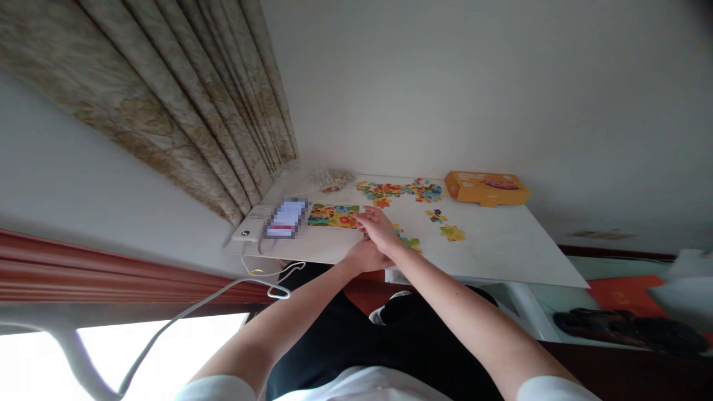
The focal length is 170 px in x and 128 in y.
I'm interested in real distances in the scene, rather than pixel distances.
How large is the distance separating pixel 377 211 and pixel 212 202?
40.4 centimetres

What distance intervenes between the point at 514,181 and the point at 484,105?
490 millimetres

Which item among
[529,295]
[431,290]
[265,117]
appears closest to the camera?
[431,290]

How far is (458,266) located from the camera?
437mm

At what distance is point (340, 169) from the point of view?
0.696 metres

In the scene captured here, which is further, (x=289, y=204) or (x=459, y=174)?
(x=459, y=174)

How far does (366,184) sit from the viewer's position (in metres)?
0.655

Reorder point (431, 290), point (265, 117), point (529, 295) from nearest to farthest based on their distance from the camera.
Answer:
point (431, 290), point (265, 117), point (529, 295)

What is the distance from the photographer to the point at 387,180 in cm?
67.9

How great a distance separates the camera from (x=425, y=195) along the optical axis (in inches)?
24.66

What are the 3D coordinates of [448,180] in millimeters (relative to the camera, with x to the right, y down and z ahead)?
(361, -105, 662)

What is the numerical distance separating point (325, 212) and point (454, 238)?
1.306 ft

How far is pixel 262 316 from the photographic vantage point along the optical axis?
0.300 meters

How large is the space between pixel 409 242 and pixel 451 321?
0.754 feet

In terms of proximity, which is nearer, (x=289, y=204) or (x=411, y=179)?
(x=289, y=204)

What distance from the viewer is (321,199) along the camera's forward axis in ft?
1.992

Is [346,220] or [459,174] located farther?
[459,174]

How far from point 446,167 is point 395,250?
61.6cm

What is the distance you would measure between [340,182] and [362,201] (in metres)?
0.126

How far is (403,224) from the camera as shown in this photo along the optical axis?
1.750 feet

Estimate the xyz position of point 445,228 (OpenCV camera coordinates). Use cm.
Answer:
(27.8, 11.1, 52.5)

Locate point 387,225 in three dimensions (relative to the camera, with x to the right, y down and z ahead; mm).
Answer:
(76, 69, 382)

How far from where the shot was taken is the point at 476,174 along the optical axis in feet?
2.099
